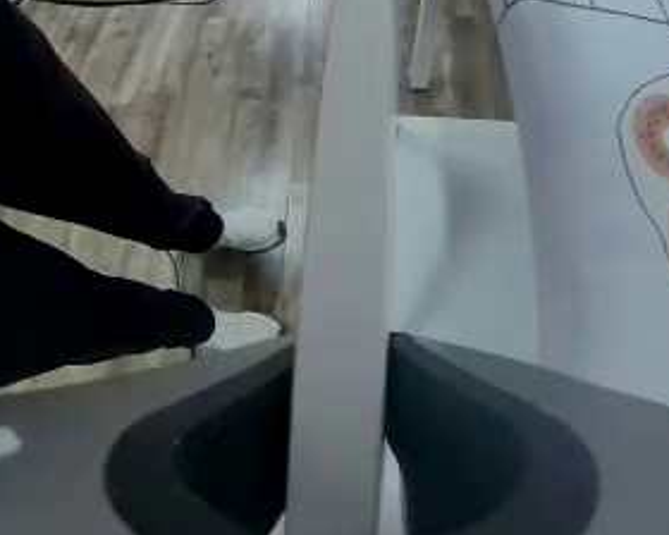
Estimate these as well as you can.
(1) whether the point at (182, 390) is farther from the viewer than the point at (414, 32)
Format: JSON
Solution: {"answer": false}
(2) How far off is the point at (636, 101) from whoever took this picture? Report lengths in meters. Format: JSON
Solution: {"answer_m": 0.157}
(3) Between the point at (631, 130) and the point at (242, 17), what's closest to the camera? Format: JSON
Solution: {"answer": "point at (631, 130)"}
(4) Compute the depth of the point at (326, 208) in camera coordinates. Report lengths in meters. Format: JSON
Solution: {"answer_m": 0.098}
(5) Looking at this photo, what's the depth of the point at (524, 1)? Report lengths in meters. Format: JSON
Solution: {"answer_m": 0.174}
